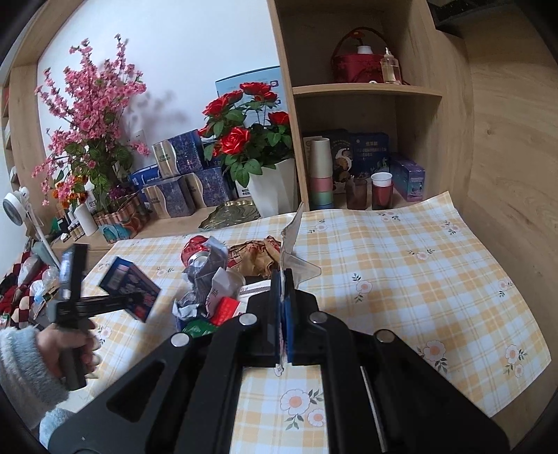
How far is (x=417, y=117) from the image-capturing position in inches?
20.99

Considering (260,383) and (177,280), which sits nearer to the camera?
(260,383)

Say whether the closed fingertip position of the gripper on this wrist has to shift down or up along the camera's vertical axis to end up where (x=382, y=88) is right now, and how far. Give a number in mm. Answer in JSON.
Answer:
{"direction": "up", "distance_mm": 358}

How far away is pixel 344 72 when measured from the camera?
561 millimetres

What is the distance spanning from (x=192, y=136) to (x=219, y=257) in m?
0.587

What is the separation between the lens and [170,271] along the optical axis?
1.612 ft

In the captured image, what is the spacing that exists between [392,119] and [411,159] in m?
0.190

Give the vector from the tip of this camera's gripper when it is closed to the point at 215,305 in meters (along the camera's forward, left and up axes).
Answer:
(0.146, 0.090, -0.076)

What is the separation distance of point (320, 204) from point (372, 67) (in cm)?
48.7

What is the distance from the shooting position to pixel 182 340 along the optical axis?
6.4cm

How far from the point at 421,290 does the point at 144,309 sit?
47.6 centimetres

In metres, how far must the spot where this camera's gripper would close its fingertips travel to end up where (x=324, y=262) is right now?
0.326

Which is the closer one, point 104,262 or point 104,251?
point 104,262

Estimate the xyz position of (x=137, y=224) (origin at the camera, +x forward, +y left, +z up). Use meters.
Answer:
(0.816, 0.636, -0.001)

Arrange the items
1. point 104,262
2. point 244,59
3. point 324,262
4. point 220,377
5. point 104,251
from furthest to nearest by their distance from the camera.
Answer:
point 104,251
point 244,59
point 104,262
point 324,262
point 220,377

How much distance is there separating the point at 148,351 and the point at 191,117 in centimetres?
90.5

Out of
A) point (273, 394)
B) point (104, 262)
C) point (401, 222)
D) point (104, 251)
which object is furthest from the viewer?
point (104, 251)

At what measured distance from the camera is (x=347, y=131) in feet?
2.201

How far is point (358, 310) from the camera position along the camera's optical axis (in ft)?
1.044

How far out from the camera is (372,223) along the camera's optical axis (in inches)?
20.73

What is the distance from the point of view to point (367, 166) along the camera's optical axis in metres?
0.767

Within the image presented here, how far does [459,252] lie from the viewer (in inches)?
14.24

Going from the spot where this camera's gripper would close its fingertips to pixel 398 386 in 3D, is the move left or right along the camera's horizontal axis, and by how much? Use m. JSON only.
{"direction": "right", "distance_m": 0.034}

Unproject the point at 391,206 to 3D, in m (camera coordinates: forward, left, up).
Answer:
(0.611, -0.352, 0.057)

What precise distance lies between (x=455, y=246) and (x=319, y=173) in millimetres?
412

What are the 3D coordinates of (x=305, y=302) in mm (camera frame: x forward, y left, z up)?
(94, -12, -36)

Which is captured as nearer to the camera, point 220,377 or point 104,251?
point 220,377
